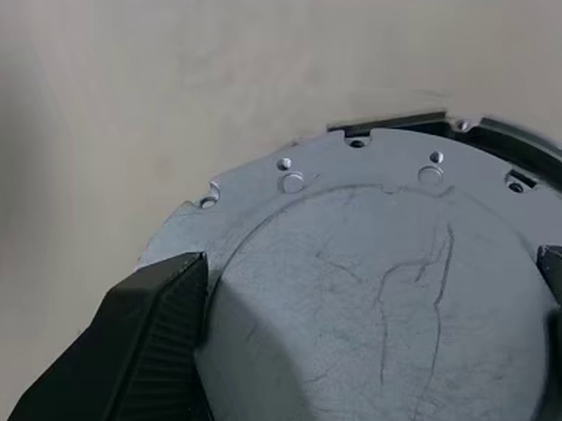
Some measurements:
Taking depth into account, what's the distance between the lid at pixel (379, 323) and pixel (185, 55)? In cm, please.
13.0 cm
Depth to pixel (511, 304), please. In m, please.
0.091 m
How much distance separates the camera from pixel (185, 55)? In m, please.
0.192 m
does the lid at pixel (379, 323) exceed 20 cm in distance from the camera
no
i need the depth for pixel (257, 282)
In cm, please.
9.9 cm
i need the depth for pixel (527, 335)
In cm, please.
8.8 cm
